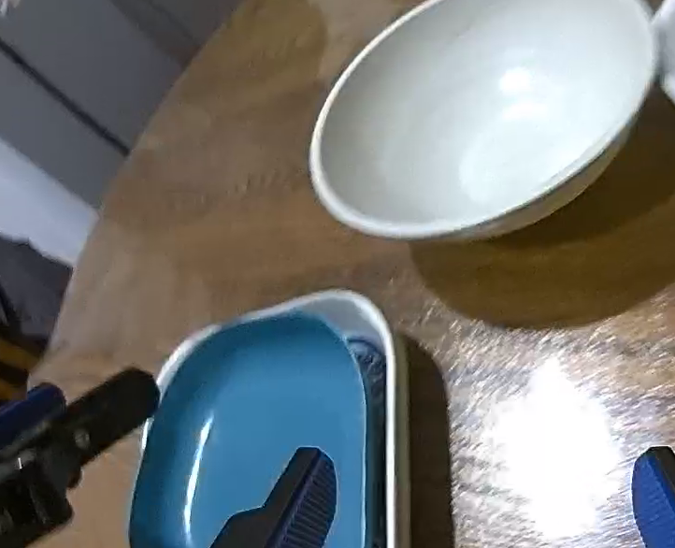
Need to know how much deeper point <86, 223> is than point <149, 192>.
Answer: 56.0 inches.
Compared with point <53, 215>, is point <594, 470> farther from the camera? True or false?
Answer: False.
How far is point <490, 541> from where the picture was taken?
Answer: 6.7 inches.
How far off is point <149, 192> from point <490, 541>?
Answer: 15.7 inches.
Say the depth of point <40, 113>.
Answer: 56.0 inches.
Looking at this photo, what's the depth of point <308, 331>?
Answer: 8.8 inches.
